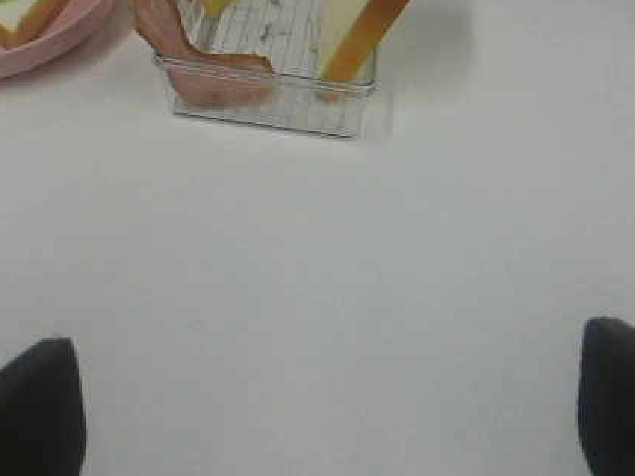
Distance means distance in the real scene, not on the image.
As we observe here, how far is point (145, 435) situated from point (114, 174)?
6.27 inches

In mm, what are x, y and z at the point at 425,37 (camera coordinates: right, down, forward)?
(77, -144, 531)

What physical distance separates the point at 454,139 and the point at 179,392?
0.757 ft

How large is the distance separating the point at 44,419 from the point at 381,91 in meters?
0.417

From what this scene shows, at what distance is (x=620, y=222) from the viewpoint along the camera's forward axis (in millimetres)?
445

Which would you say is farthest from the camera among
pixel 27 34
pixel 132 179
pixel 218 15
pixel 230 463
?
pixel 218 15

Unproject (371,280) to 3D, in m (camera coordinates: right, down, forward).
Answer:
(0.029, 0.023, 0.410)

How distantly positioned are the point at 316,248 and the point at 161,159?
0.111m

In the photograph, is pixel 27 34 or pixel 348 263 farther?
pixel 27 34

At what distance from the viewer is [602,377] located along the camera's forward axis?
11.3cm

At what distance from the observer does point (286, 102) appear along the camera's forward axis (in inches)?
18.03

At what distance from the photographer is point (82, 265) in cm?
40.5

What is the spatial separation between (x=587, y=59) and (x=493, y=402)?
27.7 cm

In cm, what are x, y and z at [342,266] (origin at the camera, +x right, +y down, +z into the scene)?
(1.4, 1.6, 41.4)

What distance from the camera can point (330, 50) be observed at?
0.467m

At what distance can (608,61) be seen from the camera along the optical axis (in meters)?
0.528

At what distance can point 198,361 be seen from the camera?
377 mm

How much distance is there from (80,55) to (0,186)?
115 mm

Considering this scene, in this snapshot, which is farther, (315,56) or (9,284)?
(315,56)

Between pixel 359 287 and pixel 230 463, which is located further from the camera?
pixel 359 287

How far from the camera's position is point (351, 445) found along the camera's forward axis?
0.359 m

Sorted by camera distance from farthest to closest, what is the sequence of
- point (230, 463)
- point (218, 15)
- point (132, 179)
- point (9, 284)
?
point (218, 15)
point (132, 179)
point (9, 284)
point (230, 463)

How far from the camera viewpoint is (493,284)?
0.414 metres
